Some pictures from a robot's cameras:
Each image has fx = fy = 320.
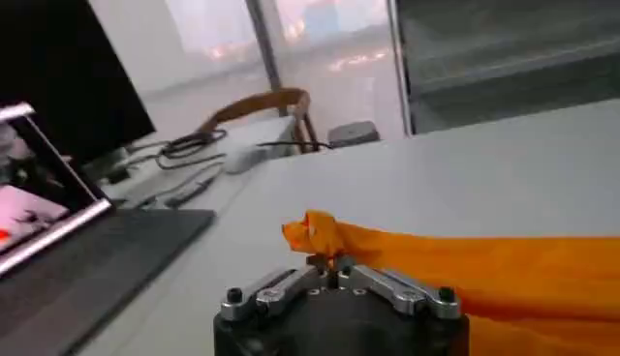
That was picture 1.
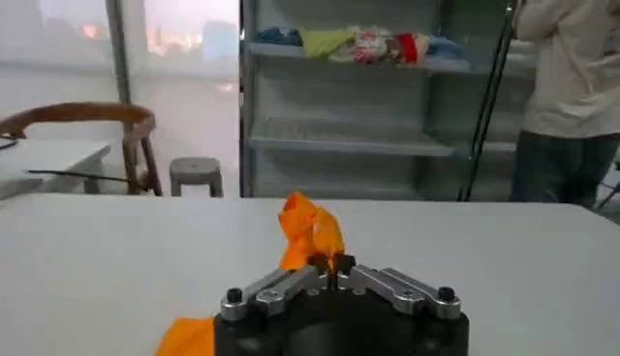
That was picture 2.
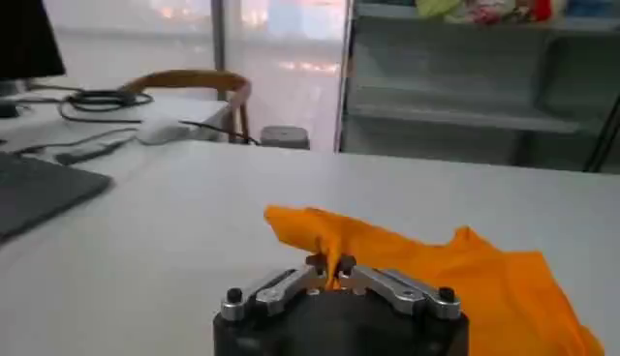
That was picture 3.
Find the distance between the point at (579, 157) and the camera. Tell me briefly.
Roughly 125.8 centimetres.

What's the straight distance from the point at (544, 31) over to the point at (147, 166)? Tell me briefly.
Just about 171.0 centimetres.

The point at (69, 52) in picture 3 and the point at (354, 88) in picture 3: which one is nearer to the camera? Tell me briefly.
the point at (354, 88) in picture 3

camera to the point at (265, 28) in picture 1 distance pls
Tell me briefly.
Close to 176.3 centimetres.

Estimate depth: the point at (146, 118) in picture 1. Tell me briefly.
About 81.1 centimetres.

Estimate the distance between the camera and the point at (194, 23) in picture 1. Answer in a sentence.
The camera is 182.5 centimetres from the point at (194, 23) in picture 1.

